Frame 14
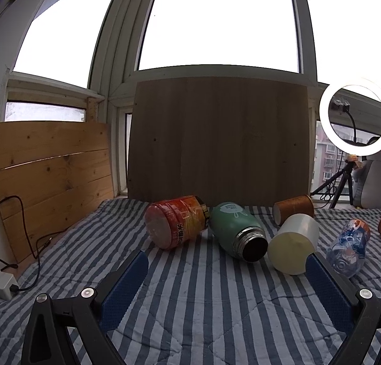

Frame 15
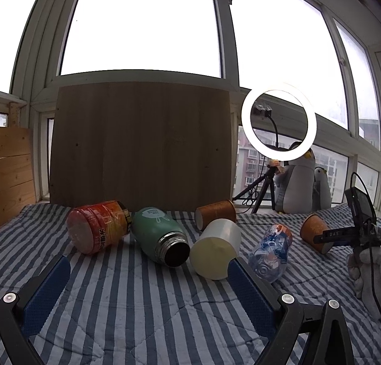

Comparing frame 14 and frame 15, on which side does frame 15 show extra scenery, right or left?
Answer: right
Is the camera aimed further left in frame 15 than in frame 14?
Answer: no
